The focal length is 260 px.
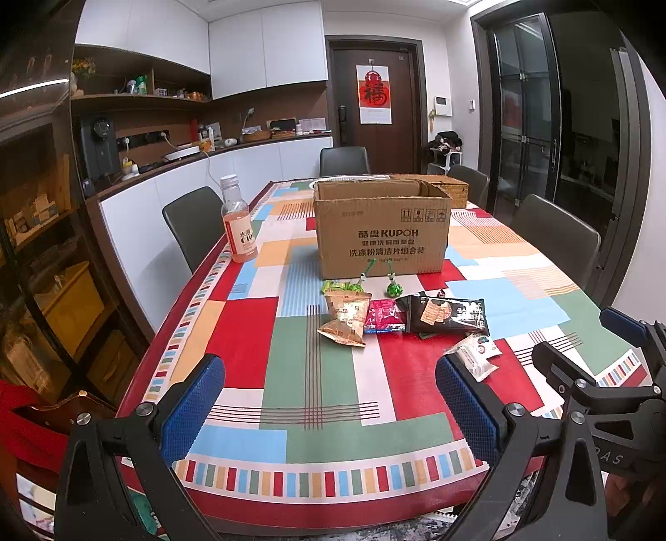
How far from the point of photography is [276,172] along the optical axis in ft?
6.67

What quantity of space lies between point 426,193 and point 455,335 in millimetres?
303

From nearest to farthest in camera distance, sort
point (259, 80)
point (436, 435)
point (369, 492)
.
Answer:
point (369, 492), point (436, 435), point (259, 80)

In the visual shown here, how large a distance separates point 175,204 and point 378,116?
87.29 inches

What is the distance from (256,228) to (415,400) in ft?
2.06

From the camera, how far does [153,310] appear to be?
0.94 metres

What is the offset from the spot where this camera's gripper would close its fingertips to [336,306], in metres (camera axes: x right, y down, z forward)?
(0.009, -0.004, 0.209)

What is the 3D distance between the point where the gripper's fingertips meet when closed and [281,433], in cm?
16.4

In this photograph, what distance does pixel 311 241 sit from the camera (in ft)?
1.99

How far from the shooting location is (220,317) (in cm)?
39.0

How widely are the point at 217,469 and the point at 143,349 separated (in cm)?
112.9

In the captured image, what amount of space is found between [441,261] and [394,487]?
14.86 inches

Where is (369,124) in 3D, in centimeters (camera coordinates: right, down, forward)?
(39.9, -160.3, 221.4)

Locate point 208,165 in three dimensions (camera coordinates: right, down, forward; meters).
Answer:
(-0.833, -0.802, 1.478)

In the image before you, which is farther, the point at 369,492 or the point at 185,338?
the point at 185,338

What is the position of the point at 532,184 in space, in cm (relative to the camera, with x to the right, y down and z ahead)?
(140.9, -68.9, 126.9)

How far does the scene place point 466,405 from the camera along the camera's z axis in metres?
0.08

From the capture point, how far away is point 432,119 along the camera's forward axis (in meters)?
2.01

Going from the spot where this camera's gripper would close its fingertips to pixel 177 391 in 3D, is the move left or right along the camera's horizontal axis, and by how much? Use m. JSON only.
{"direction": "left", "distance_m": 0.056}

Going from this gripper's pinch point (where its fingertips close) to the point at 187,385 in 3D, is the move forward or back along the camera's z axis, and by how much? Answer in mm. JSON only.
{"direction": "back", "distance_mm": 50}

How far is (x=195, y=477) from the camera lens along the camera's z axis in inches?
6.94

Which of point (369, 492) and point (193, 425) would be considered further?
point (369, 492)

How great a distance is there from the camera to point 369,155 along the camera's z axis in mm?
2405

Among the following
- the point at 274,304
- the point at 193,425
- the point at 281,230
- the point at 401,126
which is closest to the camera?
the point at 193,425

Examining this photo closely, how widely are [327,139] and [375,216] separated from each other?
6.151 feet

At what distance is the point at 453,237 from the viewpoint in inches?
22.88

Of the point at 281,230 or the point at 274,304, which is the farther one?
the point at 281,230
